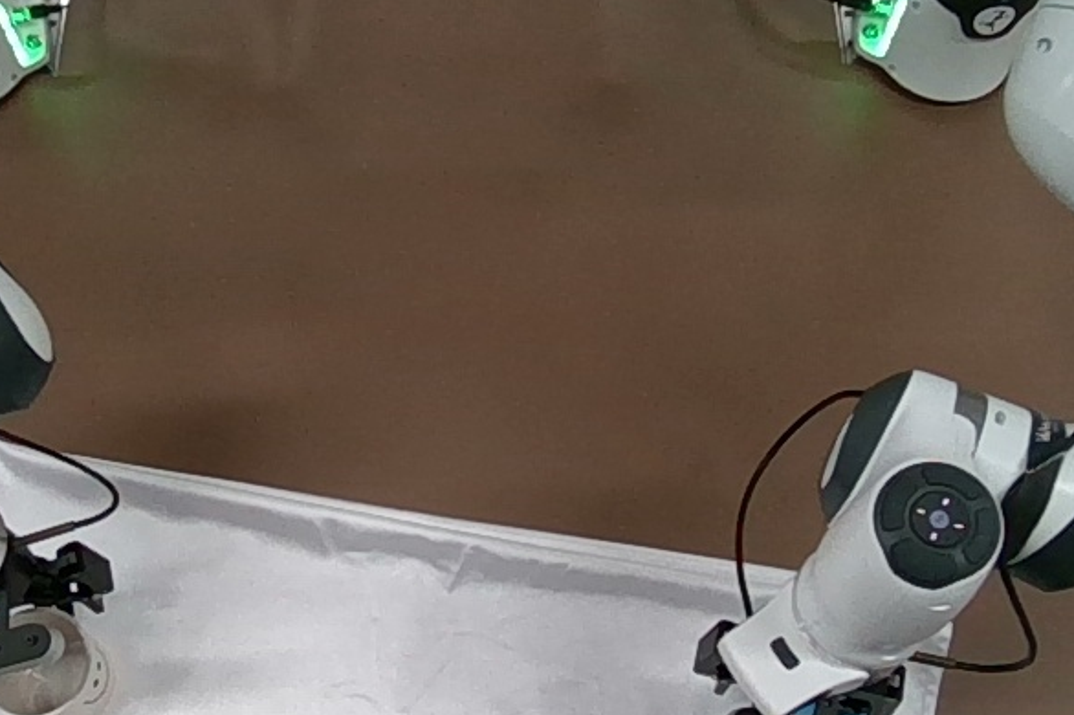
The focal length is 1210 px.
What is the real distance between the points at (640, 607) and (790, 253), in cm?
40.2
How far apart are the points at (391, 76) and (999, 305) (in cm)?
65.5
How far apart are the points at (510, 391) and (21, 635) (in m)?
0.511
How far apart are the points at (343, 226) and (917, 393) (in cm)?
66.7
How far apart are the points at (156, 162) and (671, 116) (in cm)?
53.7
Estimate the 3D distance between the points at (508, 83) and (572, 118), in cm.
8.0
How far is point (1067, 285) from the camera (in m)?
1.185
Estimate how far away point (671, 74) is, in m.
1.275
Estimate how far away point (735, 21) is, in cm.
129.8
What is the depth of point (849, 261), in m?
1.195
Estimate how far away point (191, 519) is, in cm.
110.7
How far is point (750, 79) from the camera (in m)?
1.279
